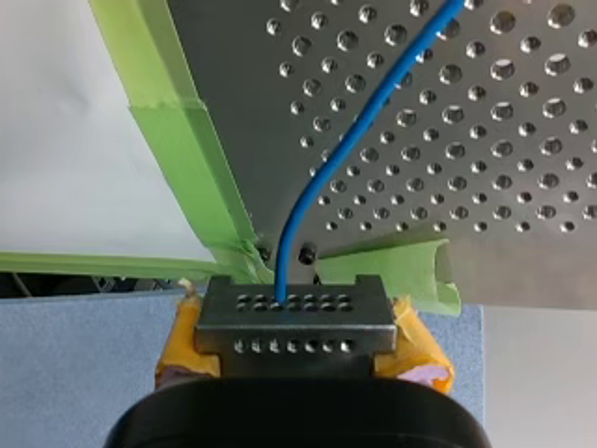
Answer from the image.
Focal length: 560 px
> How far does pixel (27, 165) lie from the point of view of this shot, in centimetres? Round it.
Its depth is about 36 centimetres.
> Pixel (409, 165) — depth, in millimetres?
It's roughly 283 millimetres from the lens.
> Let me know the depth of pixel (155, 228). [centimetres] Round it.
Its depth is about 38 centimetres.
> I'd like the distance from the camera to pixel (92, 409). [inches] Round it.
Around 19 inches.
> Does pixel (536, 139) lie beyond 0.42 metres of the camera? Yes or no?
no
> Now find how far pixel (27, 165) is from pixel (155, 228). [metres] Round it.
About 0.09 metres.
